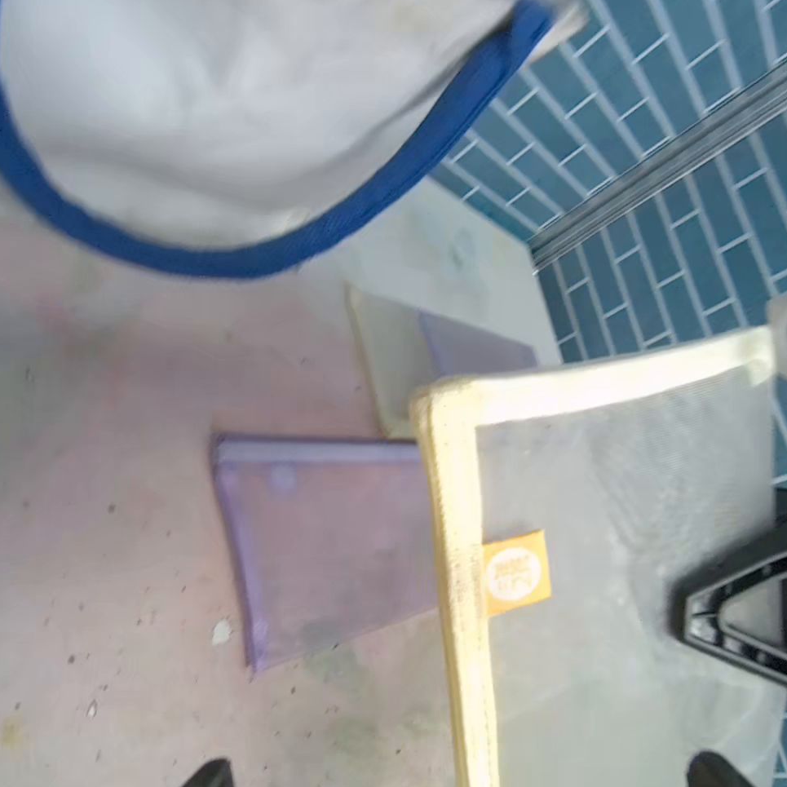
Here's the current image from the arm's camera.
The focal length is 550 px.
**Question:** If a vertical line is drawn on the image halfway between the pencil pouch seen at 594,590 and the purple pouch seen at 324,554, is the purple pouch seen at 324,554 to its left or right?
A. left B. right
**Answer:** A. left

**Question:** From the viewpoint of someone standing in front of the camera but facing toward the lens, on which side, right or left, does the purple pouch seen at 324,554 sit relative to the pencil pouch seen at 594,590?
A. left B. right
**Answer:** B. right

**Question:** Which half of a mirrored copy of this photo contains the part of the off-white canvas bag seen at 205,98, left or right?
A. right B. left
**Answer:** A. right

